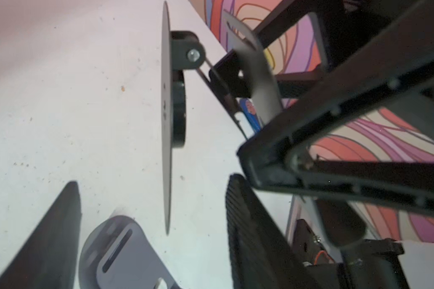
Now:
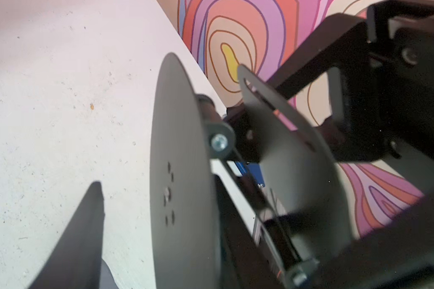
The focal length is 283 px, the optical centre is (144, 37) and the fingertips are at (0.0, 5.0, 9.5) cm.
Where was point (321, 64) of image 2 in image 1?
[299, 9]
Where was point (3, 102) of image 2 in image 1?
[45, 82]
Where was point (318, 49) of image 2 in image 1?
out of view
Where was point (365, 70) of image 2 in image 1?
[340, 13]
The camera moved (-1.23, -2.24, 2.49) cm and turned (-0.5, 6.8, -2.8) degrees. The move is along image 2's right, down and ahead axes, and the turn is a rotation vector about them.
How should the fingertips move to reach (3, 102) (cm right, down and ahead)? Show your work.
Same point in image 1: (45, 82)
Lens distortion: small
With the camera's turn undone = (45, 82) rotated by (0.5, -6.8, 2.8) degrees = (3, 76)
Disparity in y = 76 - 102 = -26 px
Pixels from centre = 76 - 37 = 39 px
Depth = (focal length × move down - pixels from centre × move ahead) / disparity = (283 × (-2.24) - 39 × 2.49) / (-26) = (-633.92 - 97.11) / (-26) = -731.03 / (-26) = 28.1 cm
Right of the camera ≈ -13.9 cm
Down from the camera ≈ 6.0 cm
Offset = (right, down, depth) - fingertips = (-13.9, 6.0, 28.1) - (0.0, 5.0, 9.5) = (-13.9, 1.0, 18.6) cm
Would closing now pinch that exact spot? no
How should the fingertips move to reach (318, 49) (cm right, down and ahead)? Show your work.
Same point in image 1: out of view, so can't triangulate
Estimated depth ≈ 13.0 cm
Right of the camera = (x - centre x) × depth / focal length = (318 - 144) × 13.0 / 283 = 8.0 cm
Down from the camera = (y - centre y) × depth / focal length = (49 - 37) × 13.0 / 283 = 0.6 cm
Offset = (right, down, depth) - fingertips = (8.0, 0.6, 13.0) - (0.0, 5.0, 9.5) = (8.0, -4.4, 3.5) cm
Would closing now pinch that exact spot? no
